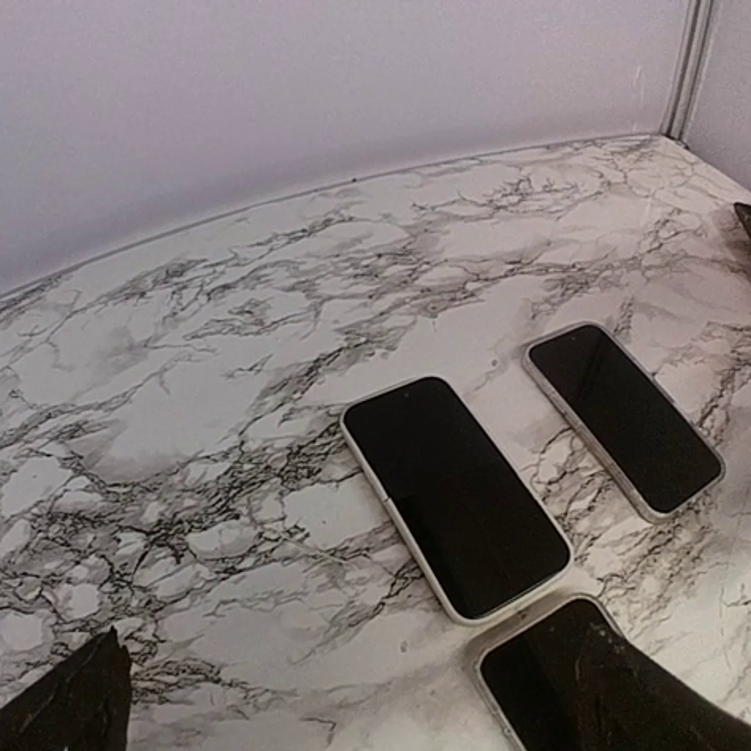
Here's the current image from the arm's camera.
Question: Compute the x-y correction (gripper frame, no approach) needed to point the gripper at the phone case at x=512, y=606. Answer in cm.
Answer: right by 8.0, down by 11.0

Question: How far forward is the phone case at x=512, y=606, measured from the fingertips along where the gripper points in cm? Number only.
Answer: 11.4

